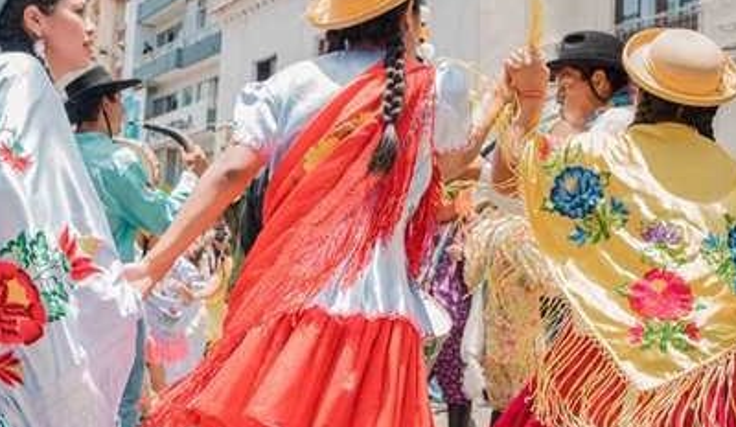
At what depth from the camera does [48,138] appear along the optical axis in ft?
7.82

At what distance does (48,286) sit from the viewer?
2.26m

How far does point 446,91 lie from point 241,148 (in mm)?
554

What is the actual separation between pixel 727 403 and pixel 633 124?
2.87 feet

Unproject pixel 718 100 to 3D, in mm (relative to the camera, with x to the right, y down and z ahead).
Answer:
(1008, -327, 3033)

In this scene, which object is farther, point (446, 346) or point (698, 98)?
point (446, 346)

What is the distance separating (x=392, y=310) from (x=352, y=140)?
1.46ft

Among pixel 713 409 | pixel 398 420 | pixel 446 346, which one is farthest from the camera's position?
pixel 446 346

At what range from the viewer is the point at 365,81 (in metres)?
2.62

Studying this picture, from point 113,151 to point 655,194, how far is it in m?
2.55

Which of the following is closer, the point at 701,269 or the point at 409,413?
the point at 409,413

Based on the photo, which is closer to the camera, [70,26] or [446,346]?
[70,26]

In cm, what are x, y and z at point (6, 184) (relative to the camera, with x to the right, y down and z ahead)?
(-86, -7, 227)

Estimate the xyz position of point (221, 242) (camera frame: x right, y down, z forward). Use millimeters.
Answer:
(-1353, 263, 9080)

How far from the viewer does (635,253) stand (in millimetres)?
2864

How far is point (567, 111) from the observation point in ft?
11.5

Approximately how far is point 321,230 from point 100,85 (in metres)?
2.63

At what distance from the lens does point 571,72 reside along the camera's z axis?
3480mm

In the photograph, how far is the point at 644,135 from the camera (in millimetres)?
2992

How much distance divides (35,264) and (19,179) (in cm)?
21

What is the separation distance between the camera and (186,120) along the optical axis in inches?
1270

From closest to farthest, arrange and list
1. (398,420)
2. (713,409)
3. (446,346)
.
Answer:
(398,420) < (713,409) < (446,346)

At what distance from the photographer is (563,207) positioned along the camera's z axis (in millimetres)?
2971
